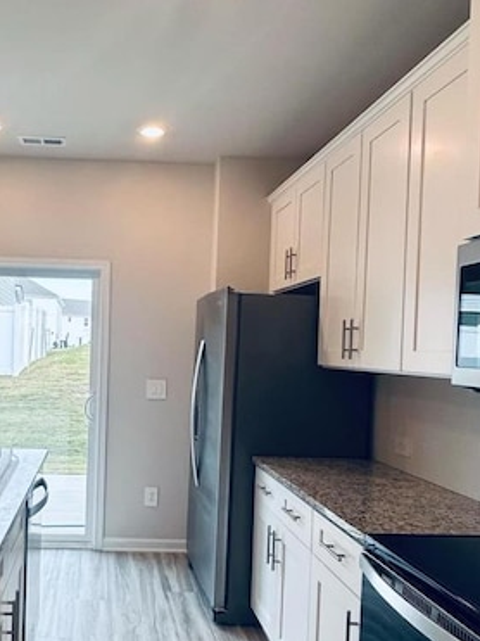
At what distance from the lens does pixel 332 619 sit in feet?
6.73

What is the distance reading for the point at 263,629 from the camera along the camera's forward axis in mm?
2929

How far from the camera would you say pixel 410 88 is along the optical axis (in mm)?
2342

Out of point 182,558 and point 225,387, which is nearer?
point 225,387

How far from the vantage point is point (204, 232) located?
14.0 ft

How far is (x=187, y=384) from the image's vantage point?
417cm

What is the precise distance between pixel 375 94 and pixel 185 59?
1.06 meters

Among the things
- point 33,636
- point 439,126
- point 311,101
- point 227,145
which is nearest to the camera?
point 439,126

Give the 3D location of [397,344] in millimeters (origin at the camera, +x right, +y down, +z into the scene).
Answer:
(543, 100, 2360)

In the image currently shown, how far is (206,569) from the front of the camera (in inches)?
129

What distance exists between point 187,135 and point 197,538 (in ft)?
7.89

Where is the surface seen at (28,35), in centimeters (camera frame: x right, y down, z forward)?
(-90, -118, 249)

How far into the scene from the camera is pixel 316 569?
2.21m

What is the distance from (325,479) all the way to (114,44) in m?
2.03

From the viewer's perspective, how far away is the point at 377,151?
2585 millimetres

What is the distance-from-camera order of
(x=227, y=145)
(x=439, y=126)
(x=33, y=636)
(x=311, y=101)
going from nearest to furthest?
(x=439, y=126)
(x=33, y=636)
(x=311, y=101)
(x=227, y=145)

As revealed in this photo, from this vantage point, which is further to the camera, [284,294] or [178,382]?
[178,382]

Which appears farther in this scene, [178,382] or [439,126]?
[178,382]

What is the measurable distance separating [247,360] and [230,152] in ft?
5.28

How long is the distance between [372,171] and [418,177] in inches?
14.5

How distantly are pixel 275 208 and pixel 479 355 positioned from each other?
94.8 inches

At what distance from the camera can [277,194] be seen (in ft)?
12.9

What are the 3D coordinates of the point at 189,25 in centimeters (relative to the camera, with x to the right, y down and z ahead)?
(-23, -115, 248)
